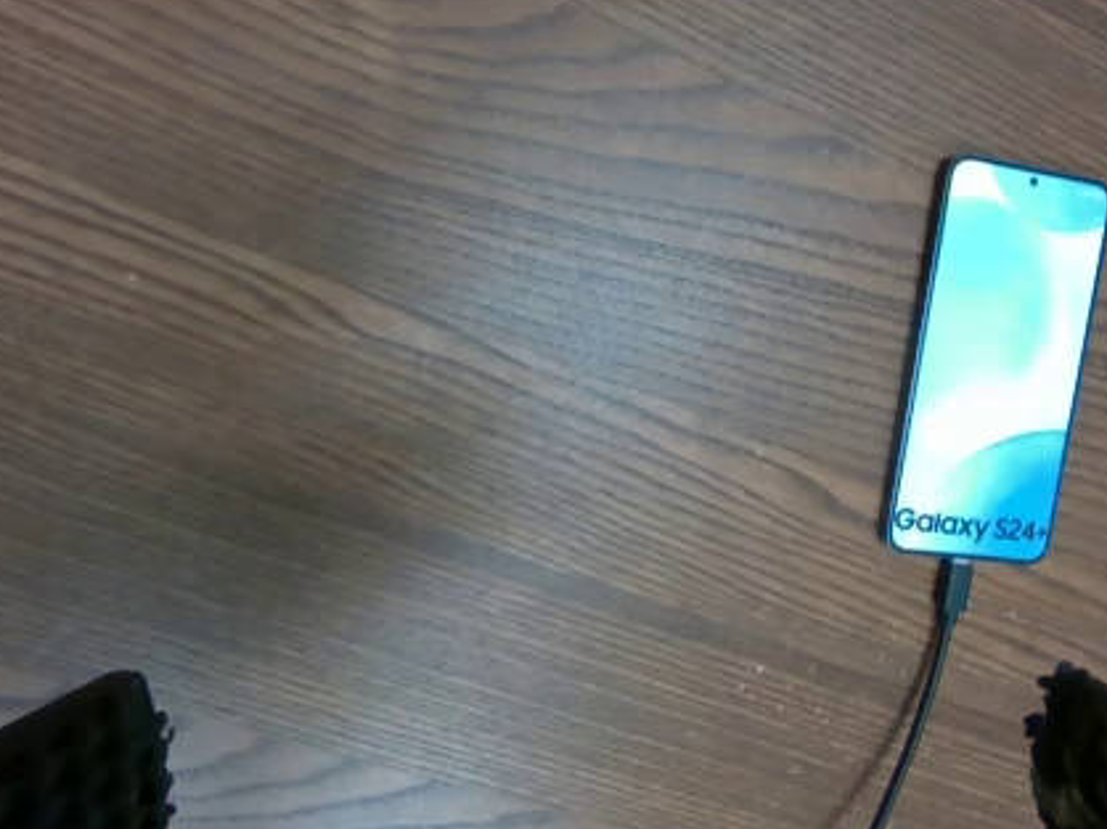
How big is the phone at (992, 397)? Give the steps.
Physical size ≈ 15.6 cm
Edges: (966, 556), (1032, 167)
Size in the image = sqrt((1032 - 966)^2 + (556 - 167)^2) = 395 px
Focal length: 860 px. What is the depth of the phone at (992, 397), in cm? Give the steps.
Depth = focal length * physical size / size in the image = 860 * 15.6 / 395 = 34.0 cm
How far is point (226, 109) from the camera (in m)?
0.28
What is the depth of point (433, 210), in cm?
30.0
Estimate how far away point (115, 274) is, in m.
0.28
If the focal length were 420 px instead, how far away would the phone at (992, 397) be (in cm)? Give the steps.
Depth = focal length * physical size / size in the image = 420 * 15.6 / 395 = 16.6 cm
